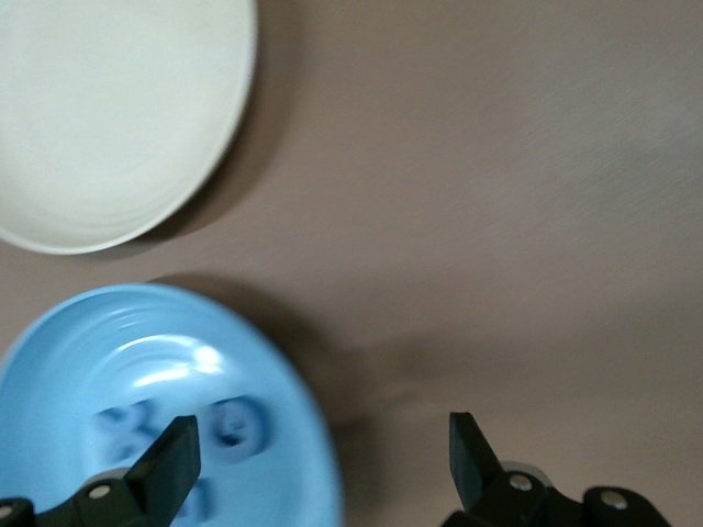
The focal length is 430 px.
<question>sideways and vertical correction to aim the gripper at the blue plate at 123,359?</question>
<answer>11.3 cm to the left and 0.1 cm up, then it's aligned.</answer>
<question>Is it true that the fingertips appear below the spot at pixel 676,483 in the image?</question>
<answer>No.</answer>
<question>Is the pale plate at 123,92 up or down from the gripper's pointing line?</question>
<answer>For pointing at the pale plate at 123,92, the required vertical shift in the gripper's own frame is up.</answer>
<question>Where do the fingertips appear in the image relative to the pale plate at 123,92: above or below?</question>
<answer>The fingertips appear below the pale plate at 123,92 in the image.</answer>
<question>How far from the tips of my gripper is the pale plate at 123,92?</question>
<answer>Looks like 20.3 cm.</answer>
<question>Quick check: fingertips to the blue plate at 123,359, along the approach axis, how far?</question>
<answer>6.5 cm more.</answer>
